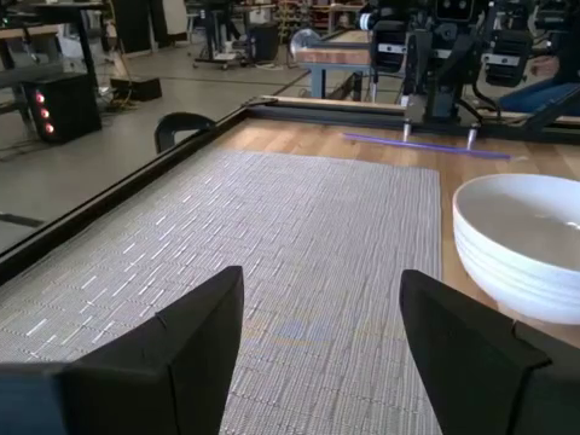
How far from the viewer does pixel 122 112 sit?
13.549ft

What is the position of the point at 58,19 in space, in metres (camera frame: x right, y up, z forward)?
(-1.942, 1.657, 3.290)

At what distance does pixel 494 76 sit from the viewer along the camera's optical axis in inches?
19.63

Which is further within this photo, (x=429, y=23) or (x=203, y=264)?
(x=429, y=23)

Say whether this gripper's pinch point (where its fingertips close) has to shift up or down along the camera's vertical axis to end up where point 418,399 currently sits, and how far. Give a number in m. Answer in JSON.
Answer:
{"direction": "down", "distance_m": 0.091}

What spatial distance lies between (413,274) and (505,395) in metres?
0.042

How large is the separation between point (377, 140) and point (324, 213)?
9.70 inches

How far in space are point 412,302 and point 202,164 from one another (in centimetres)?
49.1

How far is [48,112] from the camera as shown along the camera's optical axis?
3.307m

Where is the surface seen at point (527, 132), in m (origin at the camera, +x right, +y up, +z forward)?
(0.418, 0.150, 0.679)

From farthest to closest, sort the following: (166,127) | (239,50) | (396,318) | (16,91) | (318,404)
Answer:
(239,50) > (16,91) > (166,127) > (396,318) > (318,404)

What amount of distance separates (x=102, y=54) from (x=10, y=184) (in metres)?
2.171

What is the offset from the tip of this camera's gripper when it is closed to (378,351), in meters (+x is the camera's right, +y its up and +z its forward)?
(0.049, -0.072, 0.158)

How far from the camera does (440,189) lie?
46.7 centimetres

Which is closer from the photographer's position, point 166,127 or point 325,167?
point 325,167

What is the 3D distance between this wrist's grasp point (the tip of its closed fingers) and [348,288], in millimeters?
220

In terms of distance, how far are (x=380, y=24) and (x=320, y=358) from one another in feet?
1.465

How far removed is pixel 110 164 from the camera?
296.9 cm

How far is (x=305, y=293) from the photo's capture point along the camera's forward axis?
321 mm

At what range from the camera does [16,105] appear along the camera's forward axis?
3491 mm

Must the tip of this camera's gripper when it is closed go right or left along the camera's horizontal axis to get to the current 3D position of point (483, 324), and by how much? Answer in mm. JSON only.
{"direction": "right", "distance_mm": 25}

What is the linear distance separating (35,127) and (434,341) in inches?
173.82

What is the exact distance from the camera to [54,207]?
2.448m

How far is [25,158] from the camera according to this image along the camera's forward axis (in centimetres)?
315.3

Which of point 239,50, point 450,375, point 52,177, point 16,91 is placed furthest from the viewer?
point 239,50

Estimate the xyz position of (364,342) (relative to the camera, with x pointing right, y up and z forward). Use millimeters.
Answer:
(53, -89, 275)

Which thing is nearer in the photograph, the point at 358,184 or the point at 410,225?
the point at 410,225
